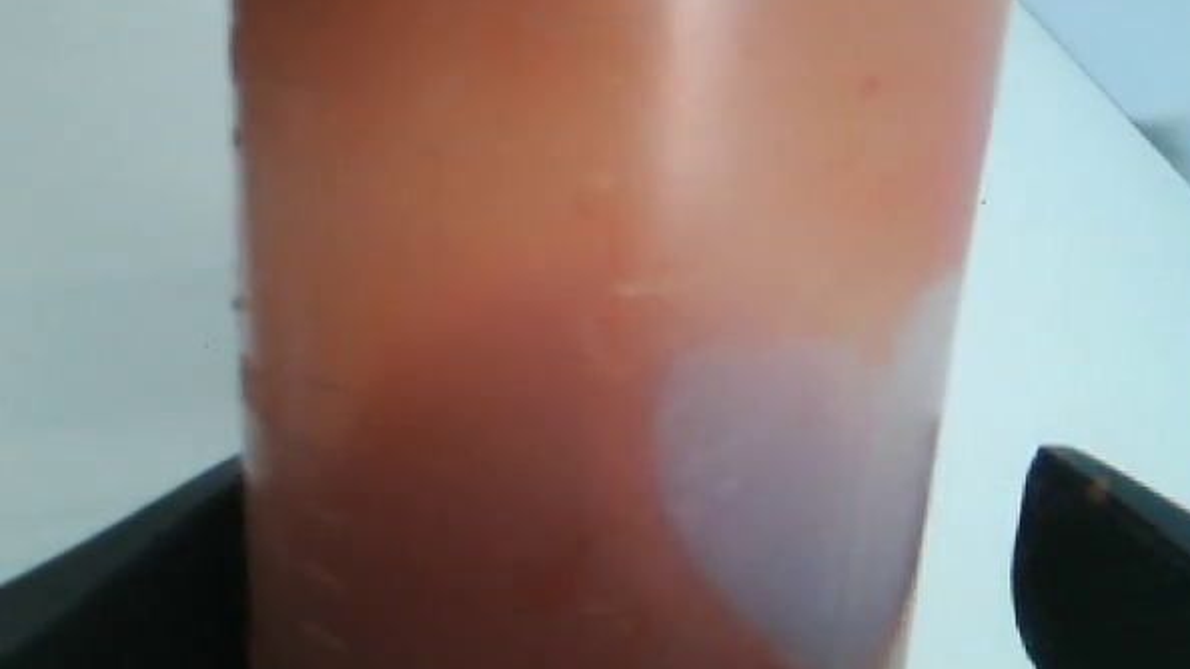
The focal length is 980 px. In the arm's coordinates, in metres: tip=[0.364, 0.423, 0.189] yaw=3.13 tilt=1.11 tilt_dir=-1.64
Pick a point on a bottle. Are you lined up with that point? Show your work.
Bottle: at (604, 253)
Going straight down, the gripper lands at: (651, 570)
Gap right in the picture ≈ -0.013 m
Gap up in the picture ≈ -0.007 m (as if seen from straight overhead; perspective puts the point's pixel above the landing spot)
Picture right, in the arm's axes = (cos(yaw), sin(yaw)) = (cos(3.13), sin(3.13)) = (-1.000, 0.012)
Picture up, in the arm's axes = (-sin(yaw), cos(yaw)) = (-0.012, -1.000)
Move = gap right · picture right + gap up · picture up = -0.013 · (-1.000, 0.012) + (-0.007) · (-0.012, -1.000) = (0.013, 0.007) m
Target = tip + move = (0.364, 0.423) + (0.013, 0.007) = (0.377, 0.430) m
Length of the move = √(0.013² + 0.007²) = 0.015 m
Lined up (within 0.02 m)? 0.015 < 0.02, so yes
